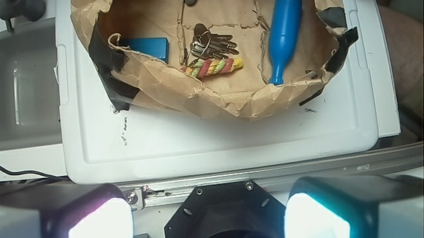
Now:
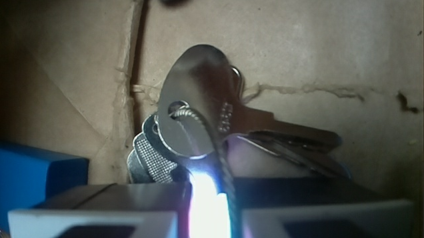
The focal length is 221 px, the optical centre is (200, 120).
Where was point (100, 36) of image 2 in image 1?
[170, 11]
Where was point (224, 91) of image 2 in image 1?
[204, 25]
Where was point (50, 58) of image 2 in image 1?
[152, 17]
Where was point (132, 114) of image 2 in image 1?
[181, 31]
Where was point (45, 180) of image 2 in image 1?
[165, 41]
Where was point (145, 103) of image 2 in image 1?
[184, 28]
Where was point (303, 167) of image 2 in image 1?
[223, 43]
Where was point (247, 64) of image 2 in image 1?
[209, 19]
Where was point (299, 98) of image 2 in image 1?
[220, 26]
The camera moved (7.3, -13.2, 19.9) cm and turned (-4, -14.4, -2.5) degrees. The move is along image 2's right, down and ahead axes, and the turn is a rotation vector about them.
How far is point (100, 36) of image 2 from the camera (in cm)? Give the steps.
Match in image 1: (170, 11)
Lens distortion: small
Without the rotation = (170, 11) rotated by (4, 14.4, 2.5) degrees = (231, -9)
Shift in x = 231 - 100 = 131 px
Pixels from centre = 231 - 200 = 31 px
Depth = (focal length × move right - pixels from centre × move ahead) / shift = (221 × 7.3 - 31 × 19.9) / 131 = (1613.3 - 616.9) / 131 = 996.4 / 131 = 7.6 cm
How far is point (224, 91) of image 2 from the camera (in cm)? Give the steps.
Match in image 1: (204, 25)
Lens distortion: small
Without the rotation = (204, 25) rotated by (4, 14.4, 2.5) degrees = (267, 3)
Shift in y = 3 - 91 = -88 px
Pixels from centre = 3 - 120 = -117 px
Depth = (focal length × move down - pixels from centre × move ahead) / shift = (221 × (-13.2) - (-117) × 19.9) / (-88) = (-2917.2 - (-2328.3)) / (-88) = -588.9 / (-88) = 6.7 cm
